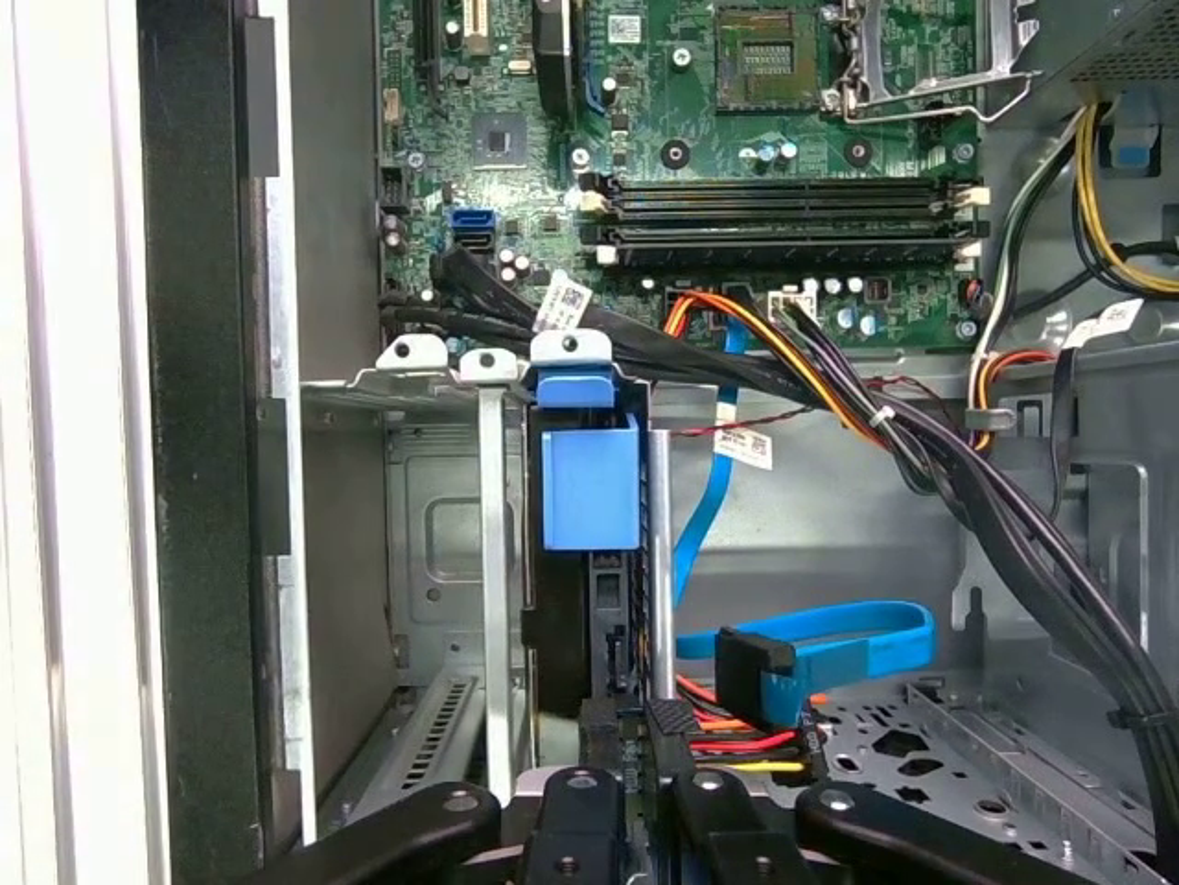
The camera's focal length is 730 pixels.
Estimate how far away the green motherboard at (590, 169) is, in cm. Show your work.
Physical size ≈ 24.2 cm
Edges: (382, 166), (975, 177)
Size in pixels = √((975 − 382)² + (177 − 166)²) = 593 px
Depth = focal length × physical size ÷ size in pixels = 730 × 24.2 ÷ 593 = 29.8 cm
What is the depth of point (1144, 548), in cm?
21.5
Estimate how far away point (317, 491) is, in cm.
21.6
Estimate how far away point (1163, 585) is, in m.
0.208
